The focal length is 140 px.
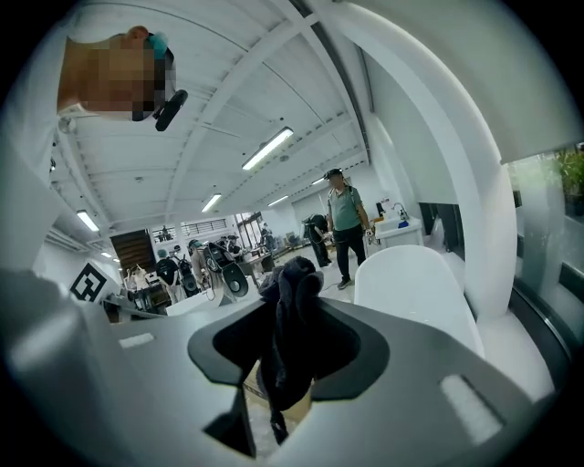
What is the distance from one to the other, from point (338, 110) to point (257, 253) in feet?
11.948

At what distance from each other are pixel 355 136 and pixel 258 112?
101.61 inches

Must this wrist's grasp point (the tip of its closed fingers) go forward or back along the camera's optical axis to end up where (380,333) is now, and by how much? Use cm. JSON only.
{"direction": "back", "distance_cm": 5.5}

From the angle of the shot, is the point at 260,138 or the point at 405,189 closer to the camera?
the point at 405,189

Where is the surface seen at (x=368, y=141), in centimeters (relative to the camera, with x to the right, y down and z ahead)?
(199.1, -231.6, 294.1)

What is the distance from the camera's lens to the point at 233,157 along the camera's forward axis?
2456 mm

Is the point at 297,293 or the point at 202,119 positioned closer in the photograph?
the point at 297,293

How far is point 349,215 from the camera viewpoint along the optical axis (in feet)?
5.973

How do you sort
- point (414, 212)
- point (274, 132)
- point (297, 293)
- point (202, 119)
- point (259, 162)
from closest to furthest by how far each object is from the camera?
point (297, 293), point (202, 119), point (414, 212), point (274, 132), point (259, 162)

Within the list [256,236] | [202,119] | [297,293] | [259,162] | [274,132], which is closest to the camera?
[297,293]

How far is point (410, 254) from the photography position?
97.3 cm

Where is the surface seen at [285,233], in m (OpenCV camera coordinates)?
(-0.206, 0.073, 4.367)

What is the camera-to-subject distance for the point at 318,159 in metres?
3.761

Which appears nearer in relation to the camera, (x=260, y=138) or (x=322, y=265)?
(x=260, y=138)

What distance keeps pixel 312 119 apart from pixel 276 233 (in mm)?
3148

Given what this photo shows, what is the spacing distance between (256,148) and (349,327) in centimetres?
300.6

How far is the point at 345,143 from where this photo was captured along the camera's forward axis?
3.206m

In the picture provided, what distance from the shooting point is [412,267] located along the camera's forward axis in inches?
36.29

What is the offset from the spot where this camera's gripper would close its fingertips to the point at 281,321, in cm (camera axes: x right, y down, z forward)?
(0.0, 1.2, -1.9)

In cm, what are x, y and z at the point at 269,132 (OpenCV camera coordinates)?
(-38.8, -173.9, 212.2)

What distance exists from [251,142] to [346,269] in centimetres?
277.8

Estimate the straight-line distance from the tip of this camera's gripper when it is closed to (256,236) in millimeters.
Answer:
4112

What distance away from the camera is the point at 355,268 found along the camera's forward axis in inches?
100.06

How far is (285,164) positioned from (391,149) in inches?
102.22

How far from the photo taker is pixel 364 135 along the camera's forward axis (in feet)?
8.777

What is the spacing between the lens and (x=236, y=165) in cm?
279.6

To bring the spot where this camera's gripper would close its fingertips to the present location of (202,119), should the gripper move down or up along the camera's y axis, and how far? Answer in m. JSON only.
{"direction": "up", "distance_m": 1.425}
